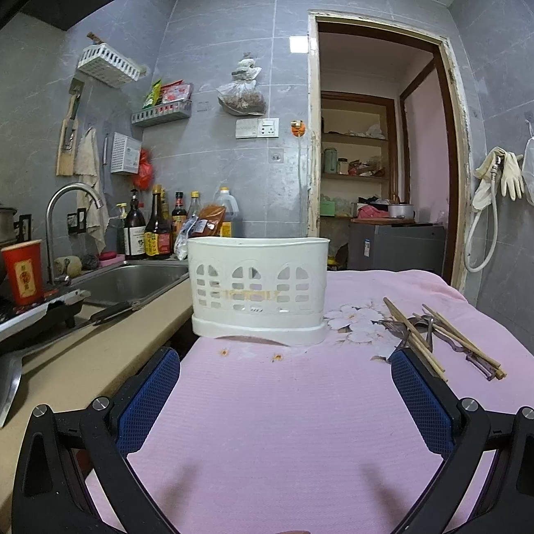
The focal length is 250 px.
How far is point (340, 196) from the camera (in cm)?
218.8
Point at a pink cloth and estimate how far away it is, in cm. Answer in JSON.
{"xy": [302, 419], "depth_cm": 18.2}
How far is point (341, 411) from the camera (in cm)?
18.9
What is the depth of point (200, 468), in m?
0.128
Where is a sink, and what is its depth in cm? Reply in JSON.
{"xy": [134, 281], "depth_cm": 75.0}
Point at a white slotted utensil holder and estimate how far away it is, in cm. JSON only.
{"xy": [259, 288], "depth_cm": 29.3}
